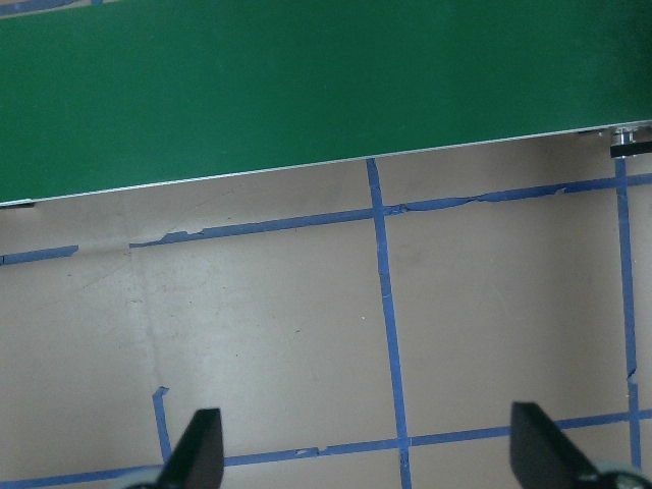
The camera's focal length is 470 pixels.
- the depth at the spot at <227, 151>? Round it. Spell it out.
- Thirty-nine centimetres.
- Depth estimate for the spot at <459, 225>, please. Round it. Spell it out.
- Forty-six centimetres.
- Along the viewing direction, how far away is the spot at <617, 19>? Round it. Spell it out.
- Thirty-eight centimetres.
